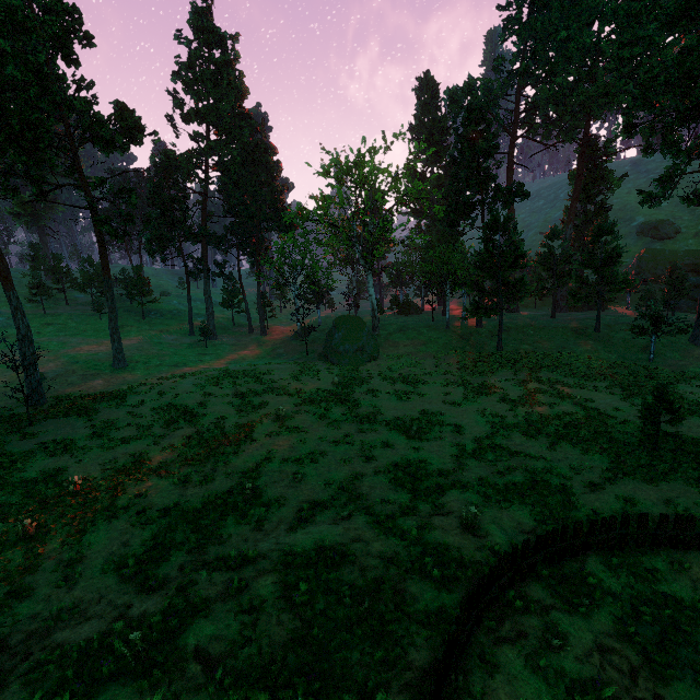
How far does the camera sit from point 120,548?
41.0 feet

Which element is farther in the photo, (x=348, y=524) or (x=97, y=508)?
(x=97, y=508)

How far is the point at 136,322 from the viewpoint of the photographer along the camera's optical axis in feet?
179

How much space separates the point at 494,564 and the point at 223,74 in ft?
193

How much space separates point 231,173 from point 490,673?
173ft

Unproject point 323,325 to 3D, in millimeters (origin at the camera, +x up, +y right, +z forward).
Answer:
(4030, -4388, 57312)

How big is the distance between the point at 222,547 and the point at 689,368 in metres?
37.5

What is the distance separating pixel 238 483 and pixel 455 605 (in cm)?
1064

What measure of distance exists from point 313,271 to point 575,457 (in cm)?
3957

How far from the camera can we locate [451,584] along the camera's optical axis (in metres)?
9.65

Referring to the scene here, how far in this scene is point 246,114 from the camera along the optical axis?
46.2 metres

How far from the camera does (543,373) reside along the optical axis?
31.7 metres

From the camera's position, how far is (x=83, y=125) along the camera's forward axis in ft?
94.6

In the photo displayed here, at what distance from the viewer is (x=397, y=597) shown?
909cm

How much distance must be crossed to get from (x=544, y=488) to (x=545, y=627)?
709 cm

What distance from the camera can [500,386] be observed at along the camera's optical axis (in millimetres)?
28578

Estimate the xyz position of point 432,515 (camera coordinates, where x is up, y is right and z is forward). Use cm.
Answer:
(-615, 306, 1298)

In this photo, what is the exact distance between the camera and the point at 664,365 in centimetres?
3022

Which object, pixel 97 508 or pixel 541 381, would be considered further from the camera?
pixel 541 381

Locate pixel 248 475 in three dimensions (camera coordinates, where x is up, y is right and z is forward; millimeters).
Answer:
(-6032, -4873, 16859)

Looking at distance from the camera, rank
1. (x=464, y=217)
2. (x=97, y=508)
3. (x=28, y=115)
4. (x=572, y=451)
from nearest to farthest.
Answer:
(x=97, y=508), (x=572, y=451), (x=28, y=115), (x=464, y=217)

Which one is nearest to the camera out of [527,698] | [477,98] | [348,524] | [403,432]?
[527,698]

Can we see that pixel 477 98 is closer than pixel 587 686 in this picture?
No
